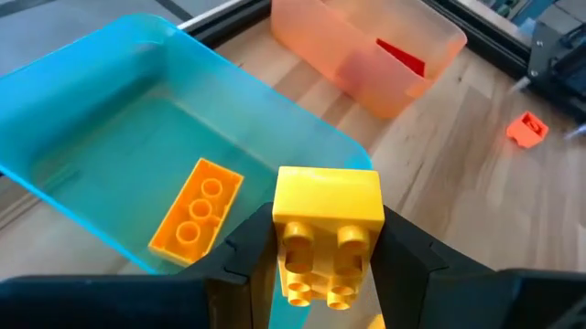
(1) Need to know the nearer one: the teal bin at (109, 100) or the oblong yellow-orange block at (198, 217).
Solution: oblong yellow-orange block
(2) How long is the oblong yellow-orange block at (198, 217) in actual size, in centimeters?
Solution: 6.5
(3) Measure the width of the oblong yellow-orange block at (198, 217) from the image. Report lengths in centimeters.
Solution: 3.1
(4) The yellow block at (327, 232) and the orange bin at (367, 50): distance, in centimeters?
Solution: 22.1
